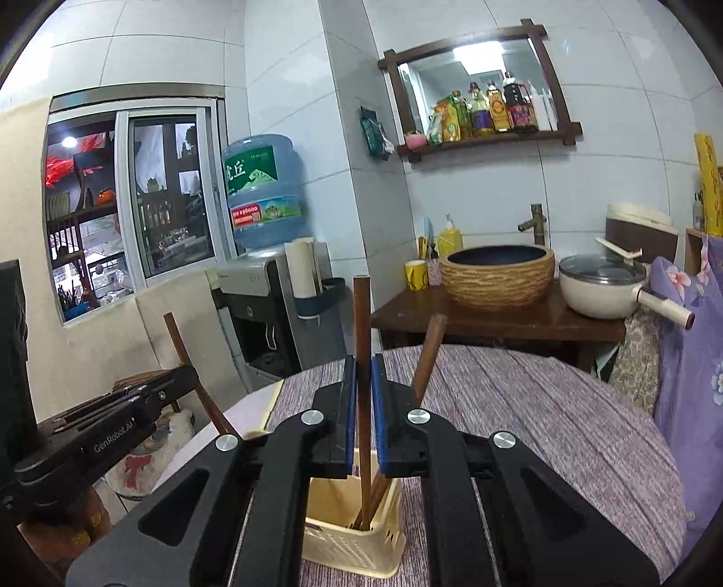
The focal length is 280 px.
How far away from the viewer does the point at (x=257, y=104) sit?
It's roughly 94.3 cm from the lens.
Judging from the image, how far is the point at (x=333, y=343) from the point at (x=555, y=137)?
I get 112.0 cm.
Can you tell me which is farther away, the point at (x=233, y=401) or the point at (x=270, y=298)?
The point at (x=233, y=401) is further away.
